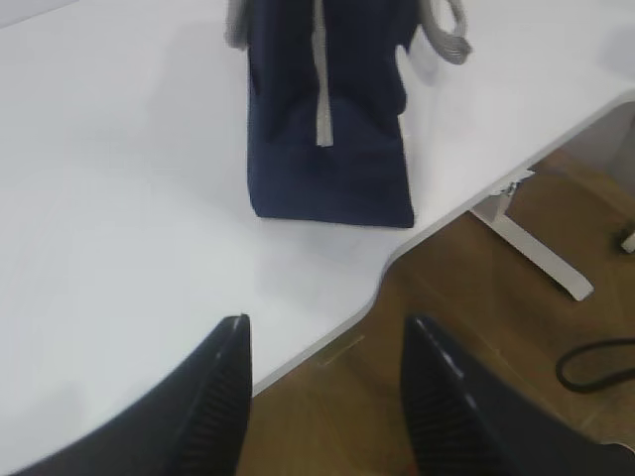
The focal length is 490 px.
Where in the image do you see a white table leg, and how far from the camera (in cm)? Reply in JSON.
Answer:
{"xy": [526, 249], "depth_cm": 126.0}

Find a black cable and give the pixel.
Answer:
(560, 370)

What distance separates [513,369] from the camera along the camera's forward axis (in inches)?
42.94

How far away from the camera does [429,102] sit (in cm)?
49.2

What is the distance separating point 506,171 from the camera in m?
0.43

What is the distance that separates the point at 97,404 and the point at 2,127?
0.33 meters

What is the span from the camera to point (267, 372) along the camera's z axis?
329 mm

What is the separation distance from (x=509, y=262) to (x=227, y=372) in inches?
50.28

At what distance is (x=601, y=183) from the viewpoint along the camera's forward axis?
55.36 inches

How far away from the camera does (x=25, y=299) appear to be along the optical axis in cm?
37.1

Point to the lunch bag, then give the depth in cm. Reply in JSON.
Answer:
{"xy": [327, 149], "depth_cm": 34.9}

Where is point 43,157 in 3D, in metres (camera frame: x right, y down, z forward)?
(-0.261, -0.062, 0.470)

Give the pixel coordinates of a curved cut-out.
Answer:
(387,269)

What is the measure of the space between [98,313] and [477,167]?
0.33m

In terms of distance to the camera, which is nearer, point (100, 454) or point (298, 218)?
point (100, 454)

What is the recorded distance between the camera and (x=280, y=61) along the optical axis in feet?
1.02

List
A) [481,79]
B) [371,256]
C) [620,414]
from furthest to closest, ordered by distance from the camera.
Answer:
[620,414] → [481,79] → [371,256]

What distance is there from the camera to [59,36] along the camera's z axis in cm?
60.7

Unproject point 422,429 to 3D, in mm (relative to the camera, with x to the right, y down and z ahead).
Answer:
(22, 43, 101)

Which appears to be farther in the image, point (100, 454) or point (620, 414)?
point (620, 414)

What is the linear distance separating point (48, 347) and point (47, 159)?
7.99 inches
